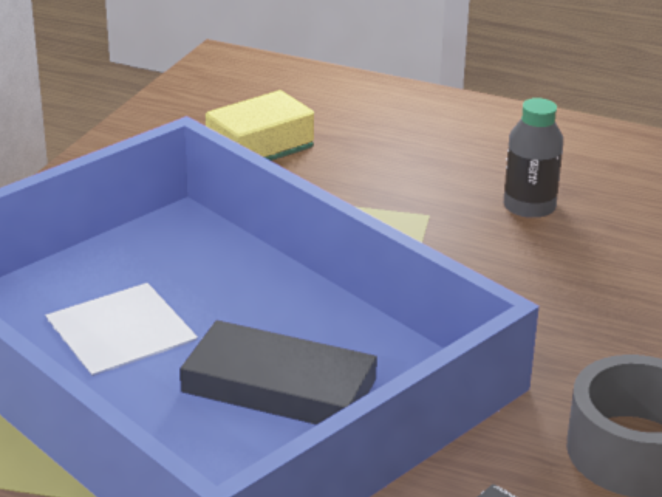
Prompt: What distance separates the tile at (119, 329) from the box at (276, 373)?
(A) 83 mm (B) 149 mm
Response: B

Prompt: What margin of depth does the bottle at (534, 161) have over the box at (276, 373)?
(A) 419 mm (B) 211 mm
Response: B

Prompt: Which one is closer to the lens, the spot at (99, 220) or the spot at (600, 367), in this image?
(A) the spot at (99, 220) (B) the spot at (600, 367)
Response: B

